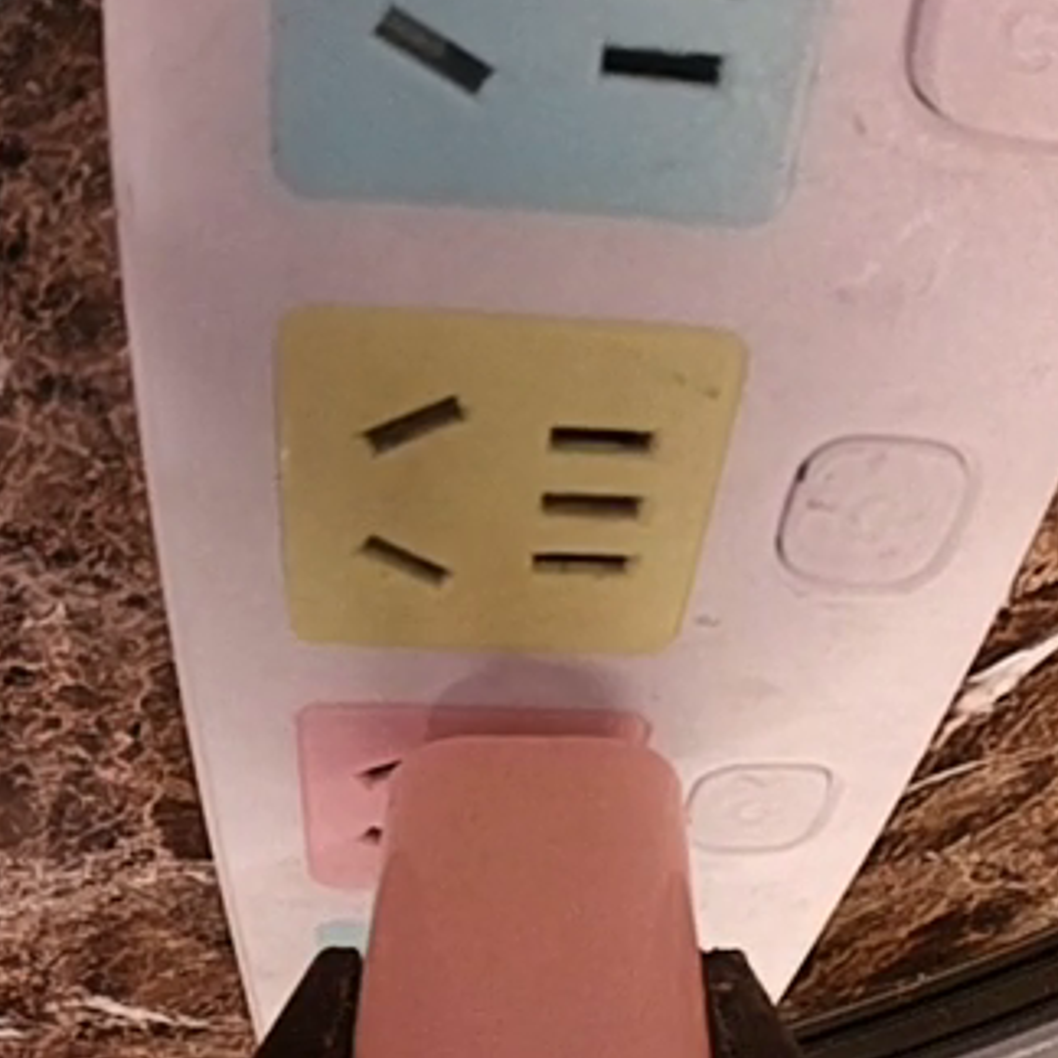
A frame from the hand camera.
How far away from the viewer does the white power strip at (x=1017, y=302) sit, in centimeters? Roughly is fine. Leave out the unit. 8
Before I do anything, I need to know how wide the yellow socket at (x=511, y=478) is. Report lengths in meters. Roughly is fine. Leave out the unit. 0.03
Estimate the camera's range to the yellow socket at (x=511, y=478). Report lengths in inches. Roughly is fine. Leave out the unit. 3
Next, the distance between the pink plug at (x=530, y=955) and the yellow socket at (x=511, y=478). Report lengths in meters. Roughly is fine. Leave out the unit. 0.04
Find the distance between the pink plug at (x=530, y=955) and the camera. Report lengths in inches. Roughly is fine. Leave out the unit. 3
